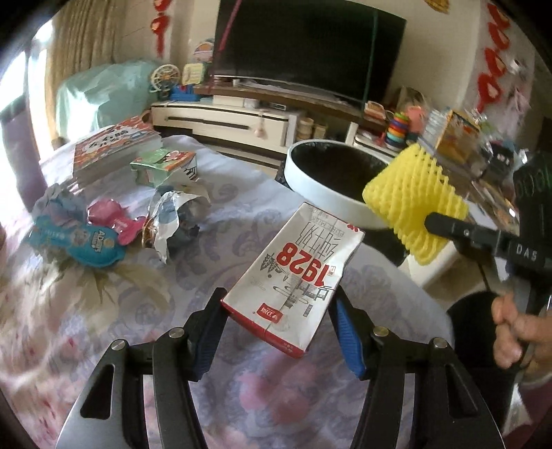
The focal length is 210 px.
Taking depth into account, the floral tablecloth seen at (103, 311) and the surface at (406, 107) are 58.4 in apart.
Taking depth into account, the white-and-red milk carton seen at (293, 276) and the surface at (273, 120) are 48.0 in apart.
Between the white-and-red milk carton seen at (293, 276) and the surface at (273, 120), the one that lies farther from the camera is the surface at (273, 120).
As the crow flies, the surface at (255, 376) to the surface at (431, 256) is 6.4 in.
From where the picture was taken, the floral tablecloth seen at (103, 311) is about 4.5 in away.
